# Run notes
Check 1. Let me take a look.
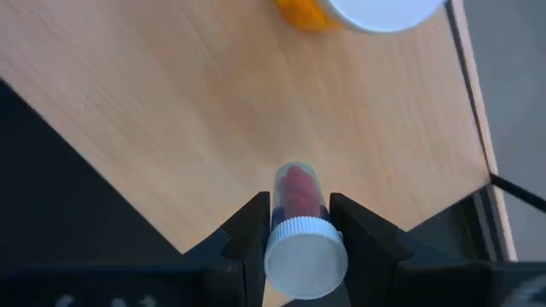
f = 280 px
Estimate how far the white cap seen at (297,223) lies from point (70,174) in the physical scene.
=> 16.3 centimeters.
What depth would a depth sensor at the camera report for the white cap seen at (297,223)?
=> 7.8 centimeters.
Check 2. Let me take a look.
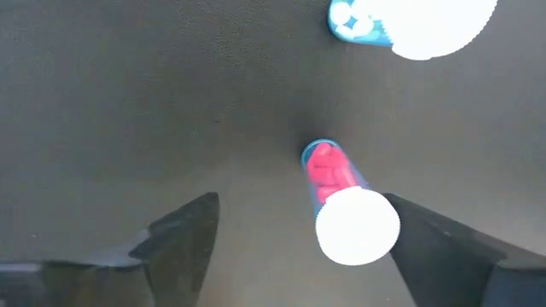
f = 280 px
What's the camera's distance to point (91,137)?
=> 13.2 centimeters.
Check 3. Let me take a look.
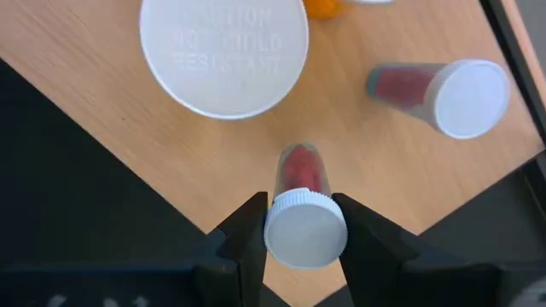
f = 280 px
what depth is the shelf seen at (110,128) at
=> 15.2 centimeters.
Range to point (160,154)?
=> 16.0 centimeters.
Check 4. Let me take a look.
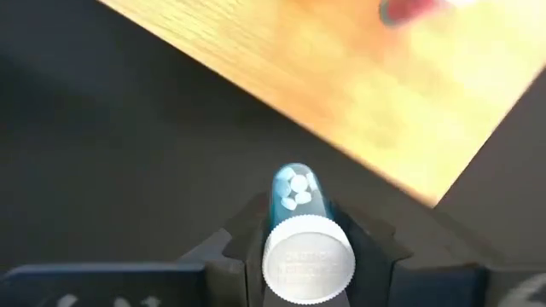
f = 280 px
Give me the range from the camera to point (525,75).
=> 18.8 centimeters.
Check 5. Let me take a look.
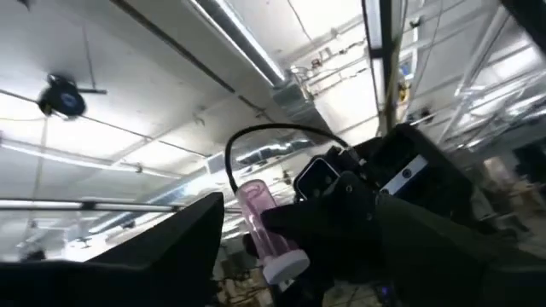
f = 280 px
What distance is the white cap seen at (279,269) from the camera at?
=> 14.7 centimeters.
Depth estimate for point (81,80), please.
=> 162.4 centimeters.
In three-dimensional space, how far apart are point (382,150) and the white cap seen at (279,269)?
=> 11.4 centimeters.
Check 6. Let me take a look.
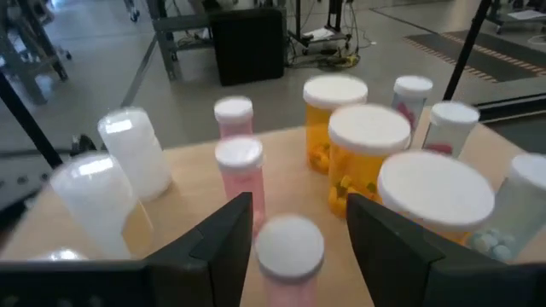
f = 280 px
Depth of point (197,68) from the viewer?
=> 295.3 centimeters.
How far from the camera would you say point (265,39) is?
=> 241.7 centimeters.
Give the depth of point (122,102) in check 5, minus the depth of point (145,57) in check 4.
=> 171.2 centimeters.
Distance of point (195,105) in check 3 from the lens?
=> 8.2 centimeters.
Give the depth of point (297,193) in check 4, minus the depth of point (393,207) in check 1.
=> -10.1 centimeters.
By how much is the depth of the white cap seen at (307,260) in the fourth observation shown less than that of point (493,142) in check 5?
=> 416.6 centimeters.
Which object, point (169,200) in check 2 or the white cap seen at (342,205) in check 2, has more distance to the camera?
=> Point (169,200) in check 2.
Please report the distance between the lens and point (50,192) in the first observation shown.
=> 17.7 centimeters.
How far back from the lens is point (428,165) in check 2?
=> 16.0 centimeters.
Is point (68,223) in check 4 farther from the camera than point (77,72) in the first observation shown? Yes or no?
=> Yes.
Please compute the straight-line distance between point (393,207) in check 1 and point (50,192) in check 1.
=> 23.2 centimeters.
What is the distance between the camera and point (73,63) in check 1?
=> 12.9 centimeters.
